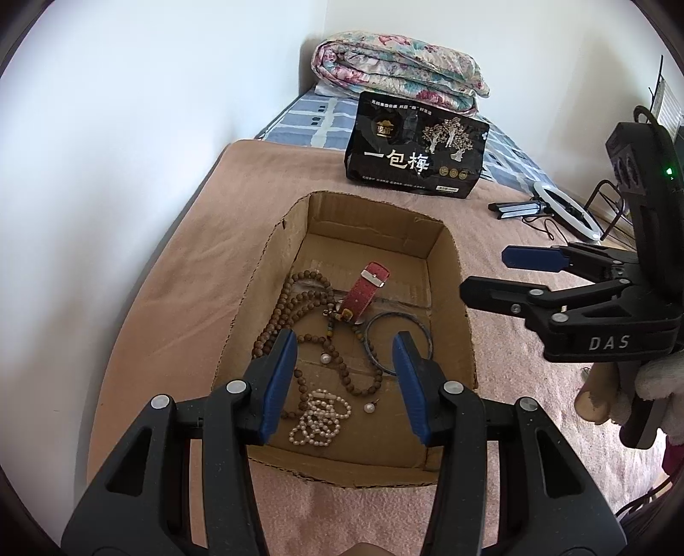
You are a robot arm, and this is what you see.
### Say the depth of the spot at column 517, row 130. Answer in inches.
The spot at column 517, row 130 sits about 49.9 inches away.

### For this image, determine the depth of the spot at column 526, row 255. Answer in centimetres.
It's 17.2 centimetres away.

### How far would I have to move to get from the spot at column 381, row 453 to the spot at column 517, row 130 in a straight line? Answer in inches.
The distance is about 74.2 inches.

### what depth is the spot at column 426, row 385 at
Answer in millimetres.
Roughly 80 millimetres.

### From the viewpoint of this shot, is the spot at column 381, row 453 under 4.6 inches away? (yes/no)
no

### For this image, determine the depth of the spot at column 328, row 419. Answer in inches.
7.1 inches, roughly.

